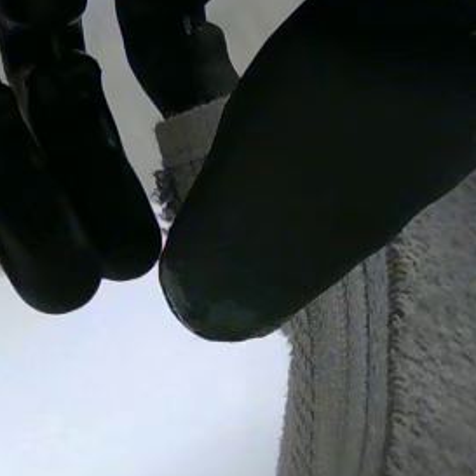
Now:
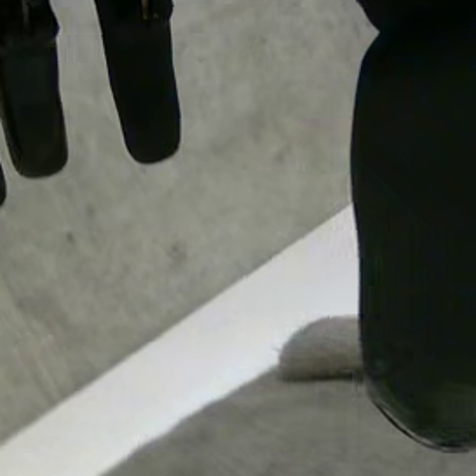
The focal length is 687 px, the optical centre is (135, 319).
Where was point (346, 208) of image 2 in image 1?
hidden
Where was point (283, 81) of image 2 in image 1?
out of view
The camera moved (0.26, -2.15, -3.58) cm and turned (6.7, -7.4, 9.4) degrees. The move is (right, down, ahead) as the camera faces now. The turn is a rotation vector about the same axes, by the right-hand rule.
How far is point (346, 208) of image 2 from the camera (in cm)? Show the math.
Same point in image 1: hidden, so can't triangulate
Depth ~ 94.2 cm
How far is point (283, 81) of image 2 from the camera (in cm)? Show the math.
Same point in image 1: out of view, so can't triangulate
Depth ~ 88.8 cm
